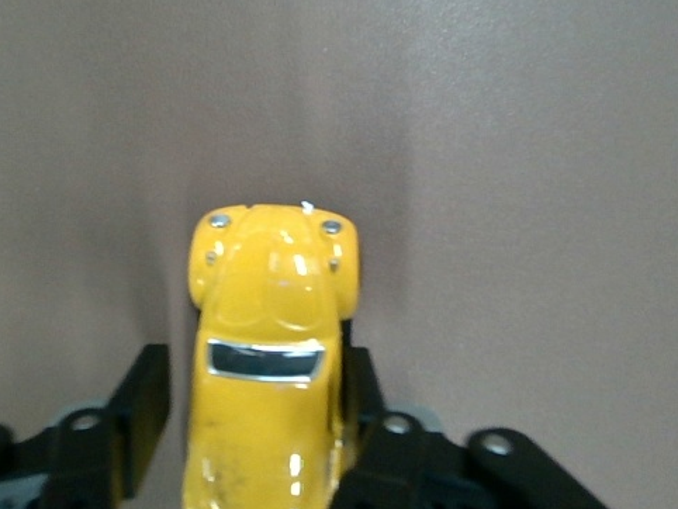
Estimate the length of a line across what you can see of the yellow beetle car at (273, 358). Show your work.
Physical size ≈ 3.6 cm
Edge pixels: (195, 356), (341, 360)
Size in the image = sqrt((341 - 195)^2 + (360 - 356)^2) = 146 px
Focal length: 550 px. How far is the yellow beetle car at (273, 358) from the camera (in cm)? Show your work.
Distance from the camera = focal length * physical size / size in the image = 550 * 3.6 / 146 = 13.6 cm
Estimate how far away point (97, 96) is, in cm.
16.1
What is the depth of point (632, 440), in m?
0.161
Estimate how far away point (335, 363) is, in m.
0.132
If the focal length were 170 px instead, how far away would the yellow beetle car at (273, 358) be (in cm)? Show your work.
Distance from the camera = focal length * physical size / size in the image = 170 * 3.6 / 146 = 4.2 cm
